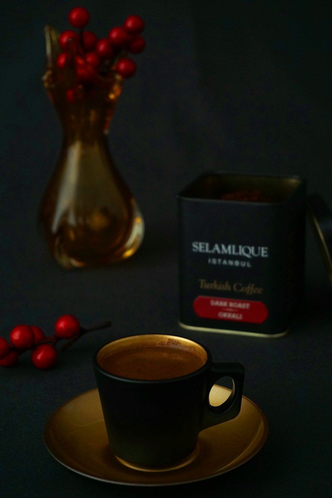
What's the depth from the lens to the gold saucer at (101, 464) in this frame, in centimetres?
59.2 cm
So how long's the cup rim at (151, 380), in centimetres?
6.1 cm
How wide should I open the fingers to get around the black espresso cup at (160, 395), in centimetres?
6.8 cm
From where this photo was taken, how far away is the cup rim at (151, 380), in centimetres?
57.2 cm
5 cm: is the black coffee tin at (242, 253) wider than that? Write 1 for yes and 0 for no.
1
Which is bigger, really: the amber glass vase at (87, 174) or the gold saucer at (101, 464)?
the amber glass vase
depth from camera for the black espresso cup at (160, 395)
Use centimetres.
57.4 cm
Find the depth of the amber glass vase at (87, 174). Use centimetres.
94.3 cm
